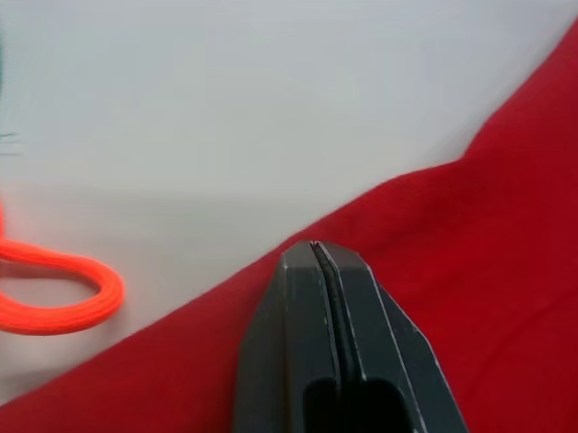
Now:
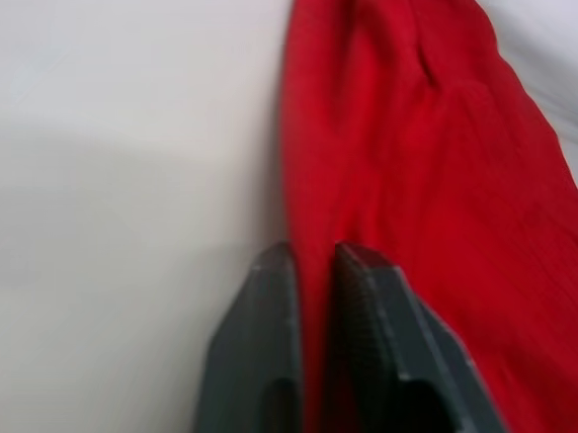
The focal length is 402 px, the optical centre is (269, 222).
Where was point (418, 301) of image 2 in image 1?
on the gripper
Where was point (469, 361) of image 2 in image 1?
on the gripper
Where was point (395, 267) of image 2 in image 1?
on the gripper
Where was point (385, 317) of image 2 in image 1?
on the gripper
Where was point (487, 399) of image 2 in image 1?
on the gripper
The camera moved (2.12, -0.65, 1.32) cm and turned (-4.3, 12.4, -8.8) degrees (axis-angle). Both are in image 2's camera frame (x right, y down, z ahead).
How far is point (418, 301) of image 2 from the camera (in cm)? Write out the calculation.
Same point in image 1: it moves with the camera, so can't triangulate
Depth ≈ 6.8 cm
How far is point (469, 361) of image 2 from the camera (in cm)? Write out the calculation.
Same point in image 1: it moves with the camera, so can't triangulate
Depth ≈ 6.0 cm
